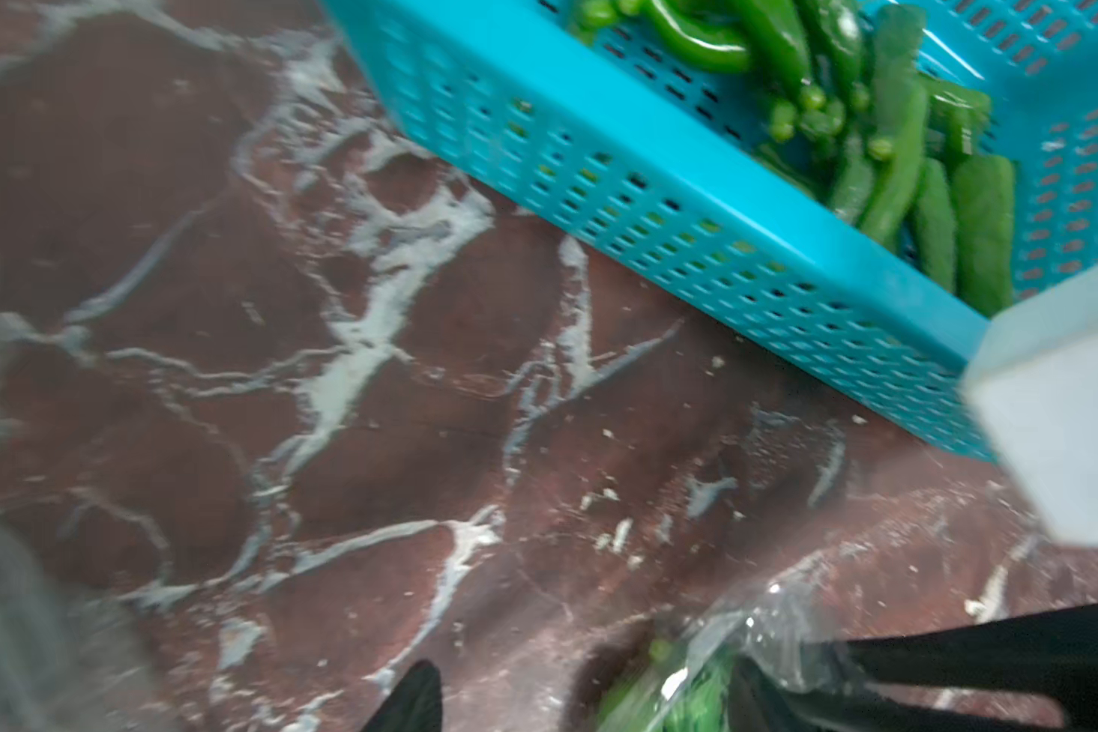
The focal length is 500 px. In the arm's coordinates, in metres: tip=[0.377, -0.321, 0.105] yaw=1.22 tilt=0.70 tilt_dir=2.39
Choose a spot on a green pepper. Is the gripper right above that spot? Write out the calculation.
Green pepper: at (710, 45)
Going straight down, the gripper lands at: (504, 589)
Error right in the picture ≈ 0.069 m
Error up in the picture ≈ 0.188 m
Picture right, in the arm's axes = (cos(yaw), sin(yaw)) = (cos(1.22), sin(1.22)) = (0.344, 0.939)
Picture up, in the arm's axes = (-sin(yaw), cos(yaw)) = (-0.939, 0.344)
Move = error right × picture right + error up × picture up = 0.069 × (0.344, 0.939) + 0.188 × (-0.939, 0.344) = (-0.153, 0.129) m
Target = tip + move = (0.377, -0.321) + (-0.153, 0.129) = (0.224, -0.192) m
Length of the move = √((-0.153)² + 0.129²) = 0.200 m
Lined up (within 0.02 m)? 0.200 ≥ 0.02, so no
